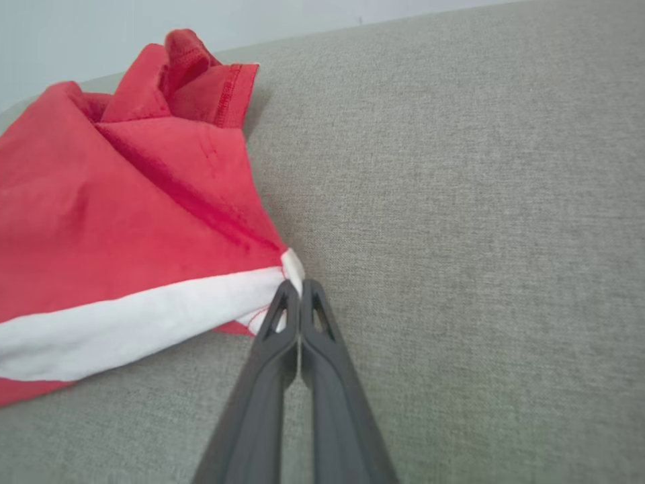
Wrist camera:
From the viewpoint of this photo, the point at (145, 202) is 14.0 centimetres away.
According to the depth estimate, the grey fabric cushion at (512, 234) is 13.8 centimetres from the camera.
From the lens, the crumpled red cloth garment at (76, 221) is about 14.1 centimetres away.
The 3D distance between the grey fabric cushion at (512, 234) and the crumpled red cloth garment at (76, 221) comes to 18.8 centimetres.
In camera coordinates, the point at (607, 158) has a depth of 15.0 centimetres.
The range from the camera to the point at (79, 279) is 13.6 centimetres.
